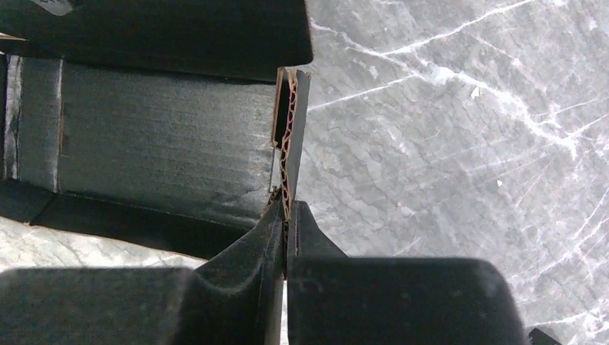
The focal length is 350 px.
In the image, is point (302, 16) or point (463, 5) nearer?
point (302, 16)

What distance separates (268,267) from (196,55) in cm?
10.8

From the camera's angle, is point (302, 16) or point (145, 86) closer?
point (302, 16)

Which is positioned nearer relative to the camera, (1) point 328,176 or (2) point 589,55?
(1) point 328,176

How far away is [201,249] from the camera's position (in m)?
0.177

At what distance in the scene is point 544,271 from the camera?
1.032ft

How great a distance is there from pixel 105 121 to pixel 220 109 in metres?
0.066

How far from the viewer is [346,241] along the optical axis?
0.260 m

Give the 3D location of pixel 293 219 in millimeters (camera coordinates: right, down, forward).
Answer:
(-4, 16, 118)

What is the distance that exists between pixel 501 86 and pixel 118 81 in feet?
0.879

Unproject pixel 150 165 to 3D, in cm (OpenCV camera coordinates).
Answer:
(-8.5, -0.4, 19.4)

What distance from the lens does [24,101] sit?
0.195 metres

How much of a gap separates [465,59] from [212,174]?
0.663ft

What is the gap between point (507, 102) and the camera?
27.6 cm

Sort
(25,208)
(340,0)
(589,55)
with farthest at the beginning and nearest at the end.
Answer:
1. (589,55)
2. (340,0)
3. (25,208)

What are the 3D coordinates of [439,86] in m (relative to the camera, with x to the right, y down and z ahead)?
(0.099, -0.064, 0.258)

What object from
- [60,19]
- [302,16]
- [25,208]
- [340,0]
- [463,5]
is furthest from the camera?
[463,5]

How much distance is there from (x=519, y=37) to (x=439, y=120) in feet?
0.305

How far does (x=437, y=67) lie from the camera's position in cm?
25.5

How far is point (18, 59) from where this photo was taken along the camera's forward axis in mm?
191

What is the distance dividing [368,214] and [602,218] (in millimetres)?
235

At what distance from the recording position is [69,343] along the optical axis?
0.030m

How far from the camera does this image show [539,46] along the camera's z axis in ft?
0.901
